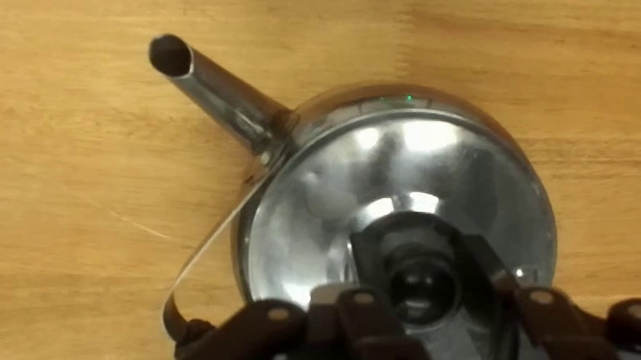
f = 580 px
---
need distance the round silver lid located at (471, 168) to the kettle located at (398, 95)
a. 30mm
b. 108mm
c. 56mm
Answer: a.
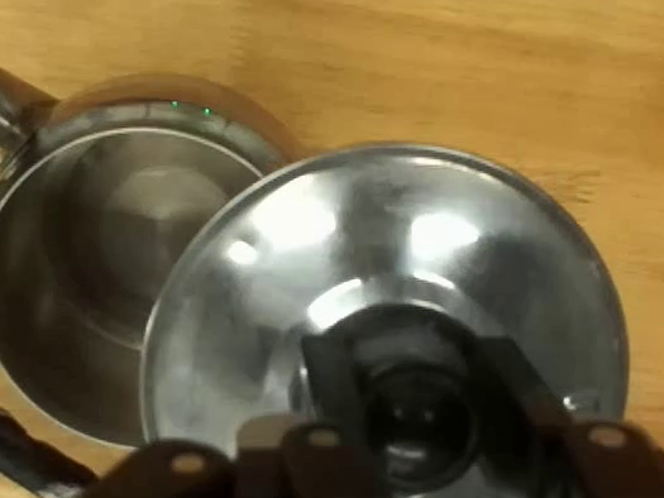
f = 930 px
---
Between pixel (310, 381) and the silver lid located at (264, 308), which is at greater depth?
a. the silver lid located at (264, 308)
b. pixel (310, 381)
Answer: a.
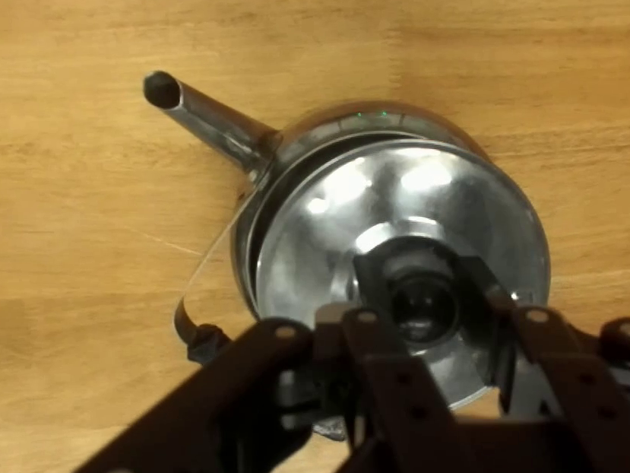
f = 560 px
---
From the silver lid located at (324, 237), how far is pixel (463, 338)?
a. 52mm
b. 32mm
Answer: a.
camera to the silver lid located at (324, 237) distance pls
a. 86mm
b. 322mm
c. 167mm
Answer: c.
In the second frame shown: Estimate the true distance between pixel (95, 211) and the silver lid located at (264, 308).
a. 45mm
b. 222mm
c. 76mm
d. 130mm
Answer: d.
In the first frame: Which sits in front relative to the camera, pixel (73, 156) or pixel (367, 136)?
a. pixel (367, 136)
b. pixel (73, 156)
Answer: a.
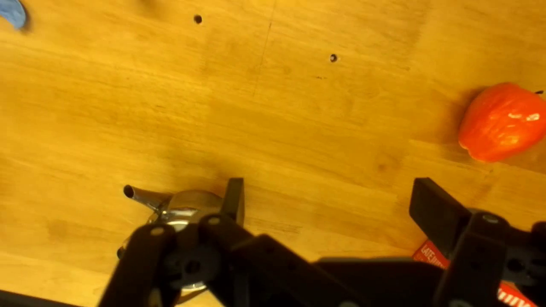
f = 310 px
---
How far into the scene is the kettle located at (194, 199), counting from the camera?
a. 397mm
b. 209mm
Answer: a.
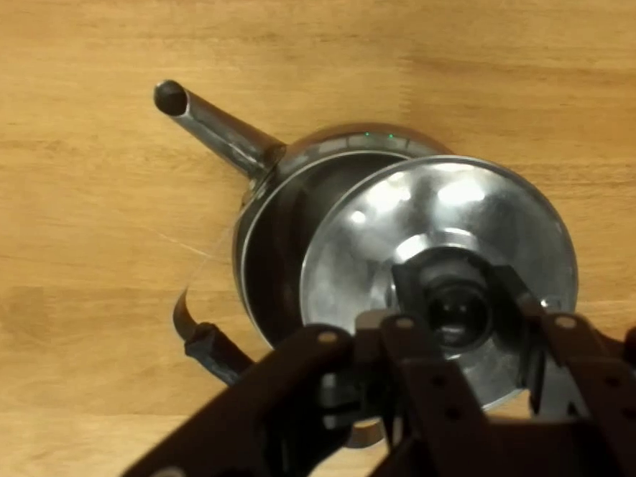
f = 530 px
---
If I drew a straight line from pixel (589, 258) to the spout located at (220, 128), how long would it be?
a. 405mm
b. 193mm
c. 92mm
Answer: b.
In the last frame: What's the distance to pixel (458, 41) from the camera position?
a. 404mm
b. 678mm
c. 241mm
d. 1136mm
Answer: c.
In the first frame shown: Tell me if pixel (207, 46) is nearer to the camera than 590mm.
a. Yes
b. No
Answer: a.
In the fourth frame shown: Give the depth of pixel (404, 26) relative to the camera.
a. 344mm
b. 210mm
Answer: a.
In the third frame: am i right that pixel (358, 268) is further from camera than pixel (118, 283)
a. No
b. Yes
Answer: a.
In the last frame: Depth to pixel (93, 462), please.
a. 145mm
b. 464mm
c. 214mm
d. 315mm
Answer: d.
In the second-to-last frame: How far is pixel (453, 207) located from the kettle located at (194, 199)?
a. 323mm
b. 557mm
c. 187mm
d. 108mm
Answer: a.
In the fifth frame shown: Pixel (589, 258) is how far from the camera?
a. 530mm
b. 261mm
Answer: b.
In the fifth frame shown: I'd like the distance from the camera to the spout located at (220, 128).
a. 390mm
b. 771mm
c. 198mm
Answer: c.
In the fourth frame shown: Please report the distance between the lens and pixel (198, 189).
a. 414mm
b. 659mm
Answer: a.
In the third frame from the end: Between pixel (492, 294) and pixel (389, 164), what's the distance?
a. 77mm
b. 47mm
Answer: b.
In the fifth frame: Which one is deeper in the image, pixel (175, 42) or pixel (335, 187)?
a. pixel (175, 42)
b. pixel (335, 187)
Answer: a.
